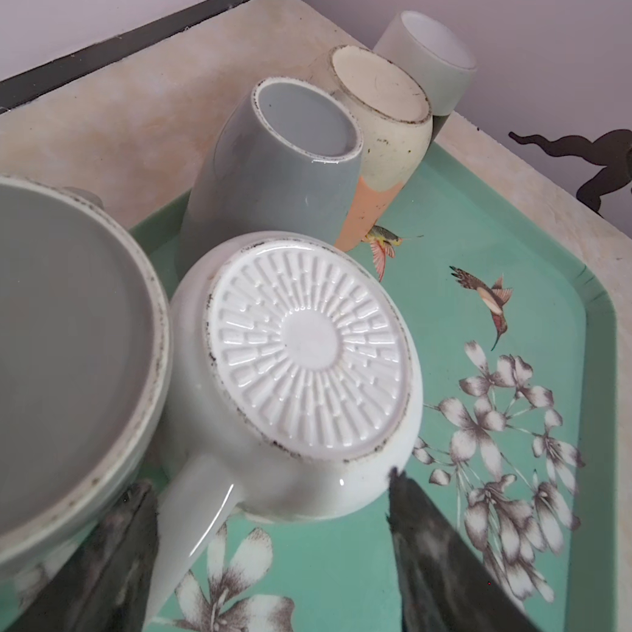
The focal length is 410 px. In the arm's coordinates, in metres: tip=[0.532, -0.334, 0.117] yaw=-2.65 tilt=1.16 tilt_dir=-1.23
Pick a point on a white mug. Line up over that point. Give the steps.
White mug: at (289, 425)
Where the gripper would land: (250, 520)
Offset right in the image ≈ 0.006 m
Offset up in the image ≈ 0.020 m
Image right, in the arm's axes = (cos(yaw), sin(yaw)) = (cos(-2.65), sin(-2.65)) = (-0.882, -0.472)
Image up, in the arm's axes = (-sin(yaw), cos(yaw)) = (0.472, -0.882)
Move = offset right × image right + offset up × image up = 0.006 × (-0.882, -0.472) + 0.020 × (0.472, -0.882) = (0.004, -0.020) m
Goal = tip + move = (0.532, -0.334) + (0.004, -0.020) = (0.536, -0.354) m
Length of the move = √(0.004² + (-0.020)²) = 0.02040 m
Already lined up (within 0.02 m)? 0.02040 ≥ 0.02, so no
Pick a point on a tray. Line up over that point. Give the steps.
Tray: at (321, 605)
Where the gripper would land: (250, 520)
Offset right in the image ≈ 0.056 m
Offset up in the image ≈ -0.014 m
Image right, in the arm's axes = (cos(yaw), sin(yaw)) = (cos(-2.65), sin(-2.65)) = (-0.882, -0.472)
Image up, in the arm's axes = (-sin(yaw), cos(yaw)) = (0.472, -0.882)
Move = offset right × image right + offset up × image up = 0.056 × (-0.882, -0.472) + (-0.014) × (0.472, -0.882) = (-0.056, -0.014) m
Goal = tip + move = (0.532, -0.334) + (-0.056, -0.014) = (0.476, -0.348) m
Length of the move = √((-0.056)² + (-0.014)²) = 0.058 m
Already lined up (within 0.02 m)? 0.058 ≥ 0.02, so no
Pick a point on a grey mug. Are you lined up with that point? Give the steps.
Grey mug: at (281, 172)
Where the gripper would land: (250, 520)
Offset right in the image ≈ 0.005 m
Offset up in the image ≈ 0.120 m
Image right, in the arm's axes = (cos(yaw), sin(yaw)) = (cos(-2.65), sin(-2.65)) = (-0.882, -0.472)
Image up, in the arm's axes = (-sin(yaw), cos(yaw)) = (0.472, -0.882)
Move = offset right × image right + offset up × image up = 0.005 × (-0.882, -0.472) + 0.120 × (0.472, -0.882) = (0.052, -0.108) m
Goal = tip + move = (0.532, -0.334) + (0.052, -0.108) = (0.584, -0.442) m
Length of the move = √(0.052² + (-0.108)²) = 0.120 m
Lined up (within 0.02 m)? 0.120 ≥ 0.02, so no
